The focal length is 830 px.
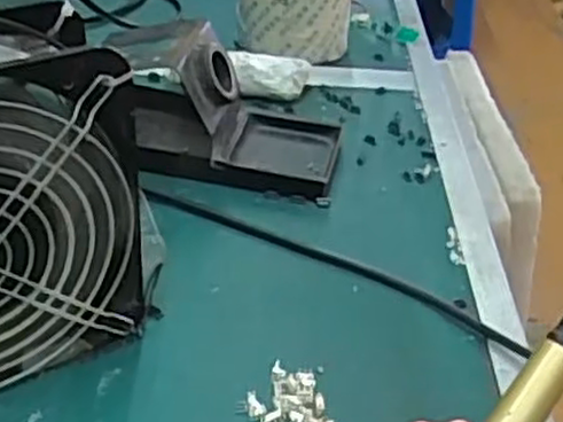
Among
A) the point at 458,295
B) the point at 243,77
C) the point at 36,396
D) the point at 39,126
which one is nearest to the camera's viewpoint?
the point at 39,126

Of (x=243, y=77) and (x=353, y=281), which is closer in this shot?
(x=353, y=281)

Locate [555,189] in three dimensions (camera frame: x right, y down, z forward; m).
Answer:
(0.604, -0.046, 1.856)

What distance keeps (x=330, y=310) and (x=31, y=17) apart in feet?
0.653

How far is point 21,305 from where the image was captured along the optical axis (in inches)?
13.38

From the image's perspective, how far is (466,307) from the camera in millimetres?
429

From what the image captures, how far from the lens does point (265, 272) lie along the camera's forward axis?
1.443 feet

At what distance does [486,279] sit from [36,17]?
258 millimetres

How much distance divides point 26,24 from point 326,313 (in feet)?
0.651

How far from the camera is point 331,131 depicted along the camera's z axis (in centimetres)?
53.6

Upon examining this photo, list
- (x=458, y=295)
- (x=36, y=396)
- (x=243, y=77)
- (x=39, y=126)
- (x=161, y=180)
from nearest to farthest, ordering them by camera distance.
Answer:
1. (x=39, y=126)
2. (x=36, y=396)
3. (x=458, y=295)
4. (x=161, y=180)
5. (x=243, y=77)

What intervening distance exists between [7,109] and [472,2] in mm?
2065

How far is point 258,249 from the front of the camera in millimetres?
453

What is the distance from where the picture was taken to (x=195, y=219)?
1.546ft

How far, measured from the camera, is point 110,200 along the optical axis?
34.2 centimetres

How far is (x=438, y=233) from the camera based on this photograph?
47.8cm

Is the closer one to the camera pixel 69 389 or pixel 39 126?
pixel 39 126

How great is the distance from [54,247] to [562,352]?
20.3 centimetres

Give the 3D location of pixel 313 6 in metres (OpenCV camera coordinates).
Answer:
(0.023, -0.147, 0.608)

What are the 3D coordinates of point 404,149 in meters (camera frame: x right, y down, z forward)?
(0.080, -0.040, 0.547)

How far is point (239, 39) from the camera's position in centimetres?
65.6

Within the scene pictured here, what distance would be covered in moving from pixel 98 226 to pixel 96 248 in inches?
0.44

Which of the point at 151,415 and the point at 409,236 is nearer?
the point at 151,415
